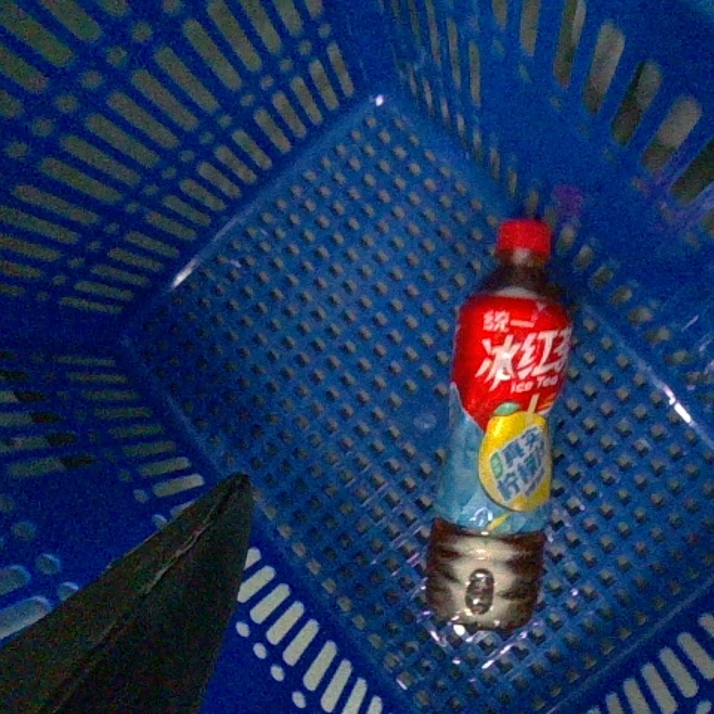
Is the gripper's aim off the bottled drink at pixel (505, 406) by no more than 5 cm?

no

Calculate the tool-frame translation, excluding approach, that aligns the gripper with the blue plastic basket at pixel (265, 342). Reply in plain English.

The alignment correction needed for the blue plastic basket at pixel (265, 342) in gripper coordinates is 4.9 in to the left and 4.4 in down.

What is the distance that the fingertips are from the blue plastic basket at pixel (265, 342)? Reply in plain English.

Right now, the blue plastic basket at pixel (265, 342) is 12.3 in from the gripper tips.

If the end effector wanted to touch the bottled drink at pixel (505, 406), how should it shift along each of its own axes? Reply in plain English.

The TCP reaches the bottled drink at pixel (505, 406) after a tool-frame translation of 0.9 in to the right, 4.0 in down and 7.0 in forward.

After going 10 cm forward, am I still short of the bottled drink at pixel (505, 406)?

yes

